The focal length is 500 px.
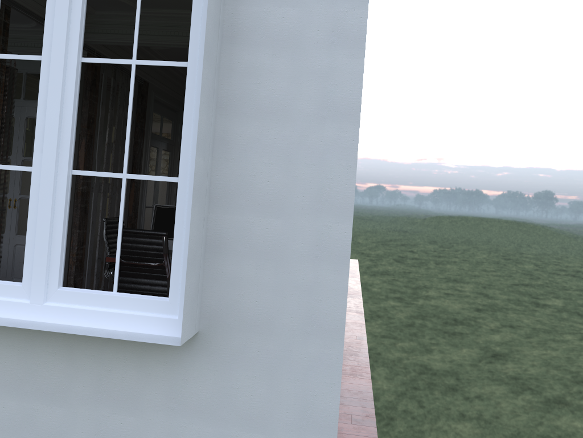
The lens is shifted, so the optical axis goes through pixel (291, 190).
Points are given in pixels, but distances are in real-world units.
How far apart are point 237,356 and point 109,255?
3.19 meters

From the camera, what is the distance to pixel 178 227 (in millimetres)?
2342

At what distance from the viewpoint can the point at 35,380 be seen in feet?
8.31

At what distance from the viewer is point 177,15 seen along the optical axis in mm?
4696

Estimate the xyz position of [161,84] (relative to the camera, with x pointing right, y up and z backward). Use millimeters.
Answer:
(-1802, 1474, -7015)

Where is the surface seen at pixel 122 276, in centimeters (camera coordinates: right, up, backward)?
(-142, -72, -425)

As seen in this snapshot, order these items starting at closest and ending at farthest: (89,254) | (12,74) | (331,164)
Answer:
(331,164), (12,74), (89,254)

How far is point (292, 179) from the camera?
2.41 metres

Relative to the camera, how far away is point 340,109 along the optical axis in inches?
94.1

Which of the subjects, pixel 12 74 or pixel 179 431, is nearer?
pixel 179 431

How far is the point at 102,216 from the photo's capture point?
5.86 m

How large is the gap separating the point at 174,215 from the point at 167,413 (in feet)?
8.30

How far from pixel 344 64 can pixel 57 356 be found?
2.02 metres

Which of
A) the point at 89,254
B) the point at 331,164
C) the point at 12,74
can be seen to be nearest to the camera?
the point at 331,164

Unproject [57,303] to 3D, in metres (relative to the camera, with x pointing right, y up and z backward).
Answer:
(-1.12, -0.53, -2.40)

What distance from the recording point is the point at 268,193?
2419mm

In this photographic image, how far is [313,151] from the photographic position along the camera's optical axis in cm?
240

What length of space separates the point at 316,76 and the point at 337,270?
36.3 inches

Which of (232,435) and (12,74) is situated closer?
(232,435)

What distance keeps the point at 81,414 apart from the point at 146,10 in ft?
11.5

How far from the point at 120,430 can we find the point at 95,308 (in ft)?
2.07

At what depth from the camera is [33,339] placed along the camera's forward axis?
254 centimetres

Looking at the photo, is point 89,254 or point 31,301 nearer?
point 31,301
